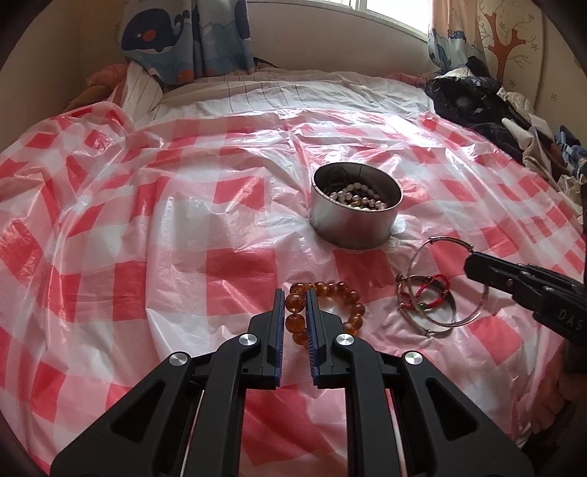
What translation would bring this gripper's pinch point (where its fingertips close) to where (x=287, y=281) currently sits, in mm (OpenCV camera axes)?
(-3, -2, 44)

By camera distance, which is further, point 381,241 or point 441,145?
point 441,145

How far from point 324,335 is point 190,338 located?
0.094 metres

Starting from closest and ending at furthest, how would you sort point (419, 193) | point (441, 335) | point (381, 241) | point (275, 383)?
point (275, 383), point (441, 335), point (381, 241), point (419, 193)

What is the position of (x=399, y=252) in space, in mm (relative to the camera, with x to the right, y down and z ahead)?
(110, 14, 213)

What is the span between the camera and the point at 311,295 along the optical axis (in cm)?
11.3

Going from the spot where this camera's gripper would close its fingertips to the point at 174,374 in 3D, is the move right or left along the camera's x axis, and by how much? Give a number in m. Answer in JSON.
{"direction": "left", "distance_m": 0.038}

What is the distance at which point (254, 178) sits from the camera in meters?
0.257

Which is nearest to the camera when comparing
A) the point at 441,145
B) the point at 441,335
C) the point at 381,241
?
the point at 441,335

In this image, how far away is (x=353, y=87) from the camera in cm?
68.4

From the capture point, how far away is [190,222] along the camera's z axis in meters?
0.184

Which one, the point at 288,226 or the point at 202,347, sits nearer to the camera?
the point at 202,347

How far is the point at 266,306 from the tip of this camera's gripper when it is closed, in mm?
38

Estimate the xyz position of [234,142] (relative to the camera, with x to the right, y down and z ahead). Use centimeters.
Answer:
(-9.1, -15.4, 33.2)

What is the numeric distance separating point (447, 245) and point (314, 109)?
1.418 feet

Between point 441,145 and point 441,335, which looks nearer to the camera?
point 441,335

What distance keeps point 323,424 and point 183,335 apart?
0.103 meters

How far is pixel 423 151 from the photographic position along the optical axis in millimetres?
363

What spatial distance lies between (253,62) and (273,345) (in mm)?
1016

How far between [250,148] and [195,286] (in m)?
0.209

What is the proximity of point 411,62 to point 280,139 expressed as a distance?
1258mm

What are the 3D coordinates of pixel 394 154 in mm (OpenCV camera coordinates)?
(179, -147, 345)

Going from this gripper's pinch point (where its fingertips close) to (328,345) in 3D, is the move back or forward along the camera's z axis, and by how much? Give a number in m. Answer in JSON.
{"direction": "back", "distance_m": 0.052}

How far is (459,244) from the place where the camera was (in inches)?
8.29

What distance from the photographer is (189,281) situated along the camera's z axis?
6.17 inches

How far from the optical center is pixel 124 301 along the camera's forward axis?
14.6 cm

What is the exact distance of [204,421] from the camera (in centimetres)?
4.0
